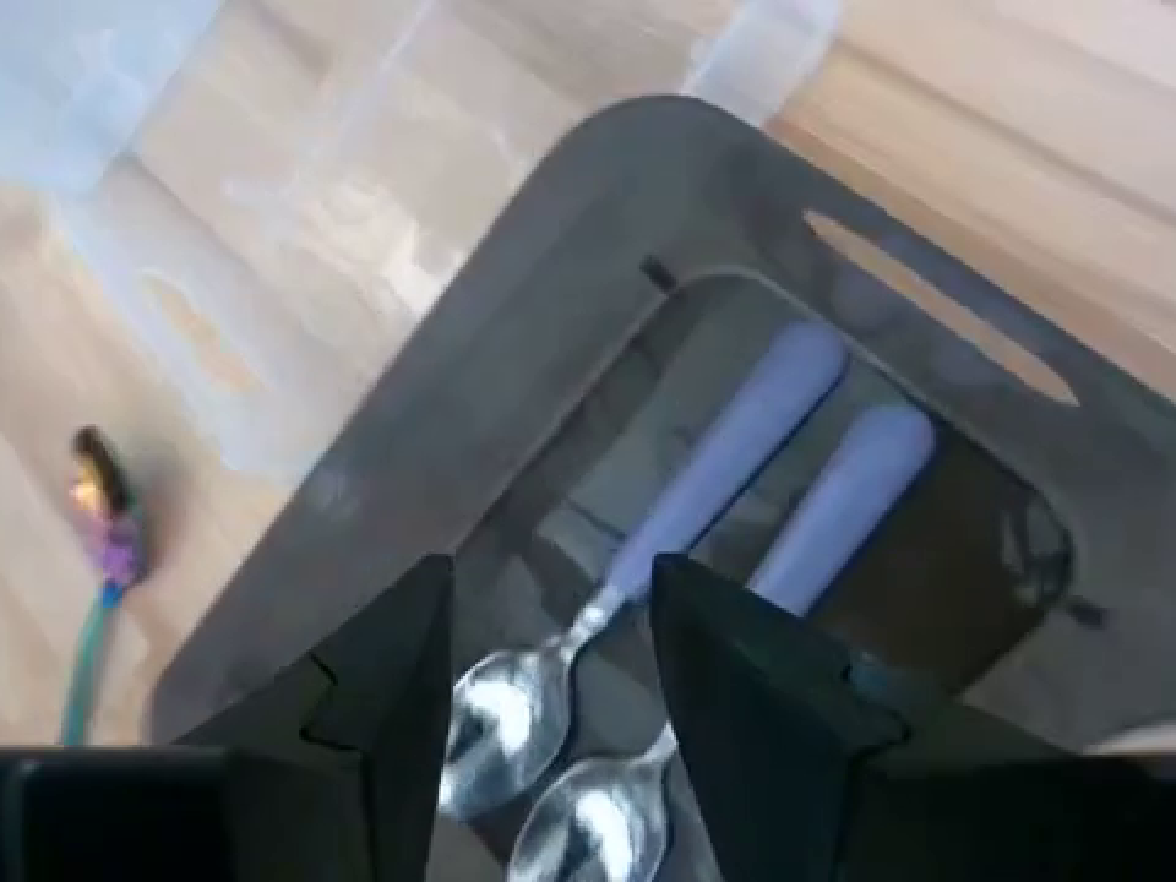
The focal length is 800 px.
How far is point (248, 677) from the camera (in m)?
0.287
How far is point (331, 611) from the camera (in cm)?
27.3
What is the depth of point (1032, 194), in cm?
18.9
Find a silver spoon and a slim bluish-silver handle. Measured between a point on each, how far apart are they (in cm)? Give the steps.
Silver spoon: pixel (513, 687), depth: about 22.5 cm
Slim bluish-silver handle: pixel (883, 452), depth: about 19.3 cm
Difference in the image plane: about 11.1 cm
Depth difference = 22.5 - 19.3 = 3.2 cm
Total distance = sqrt(difference in the image plane^2 + depth difference^2) = sqrt(11.1^2 + 3.2^2) = 11.6 cm
